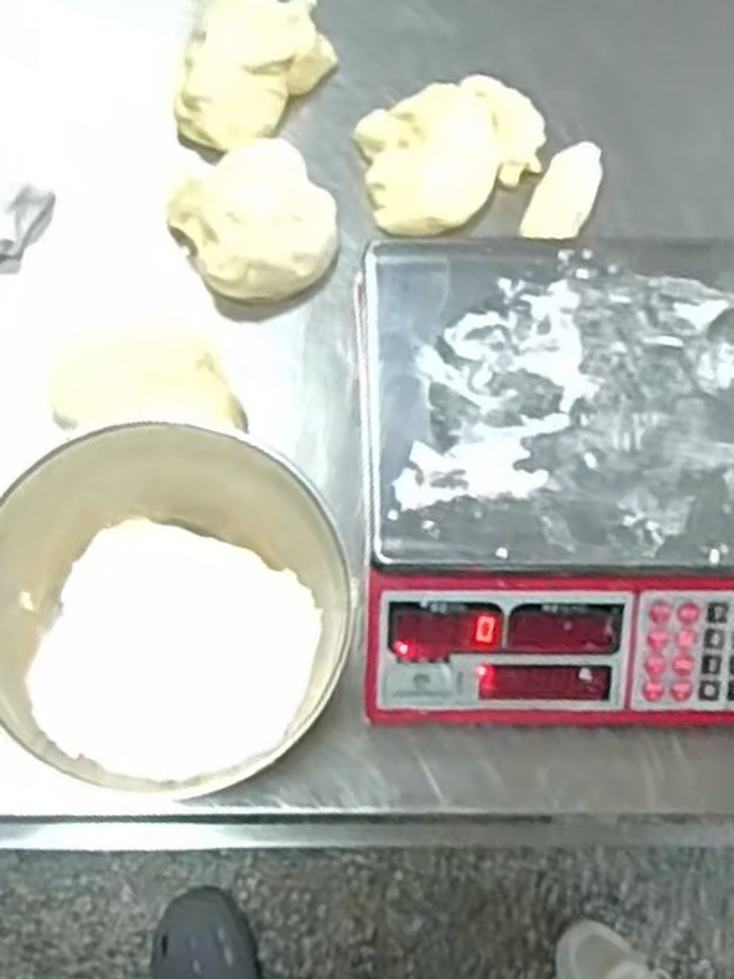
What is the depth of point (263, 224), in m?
0.80
